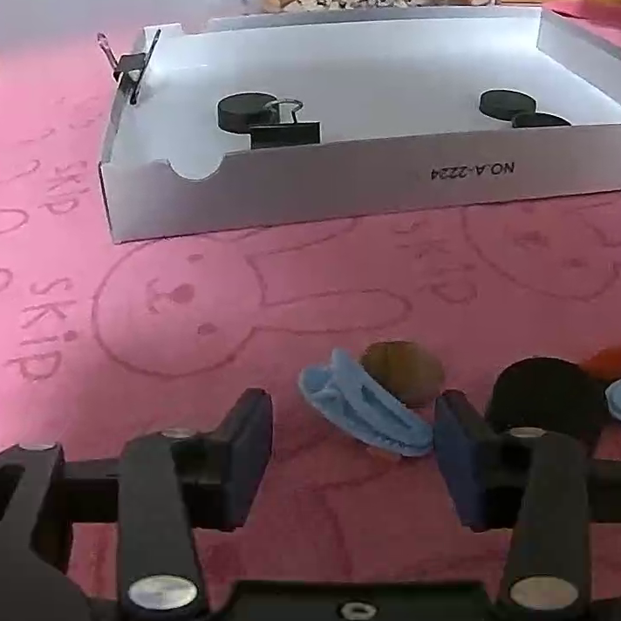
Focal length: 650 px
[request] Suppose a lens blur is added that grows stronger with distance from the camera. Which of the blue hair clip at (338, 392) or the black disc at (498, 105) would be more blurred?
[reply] the black disc
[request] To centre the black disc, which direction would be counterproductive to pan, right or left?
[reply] left
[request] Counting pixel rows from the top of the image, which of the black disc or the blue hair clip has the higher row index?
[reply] the blue hair clip
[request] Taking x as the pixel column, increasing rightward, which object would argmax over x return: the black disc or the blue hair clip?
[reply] the black disc
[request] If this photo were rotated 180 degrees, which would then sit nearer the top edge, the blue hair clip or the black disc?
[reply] the blue hair clip
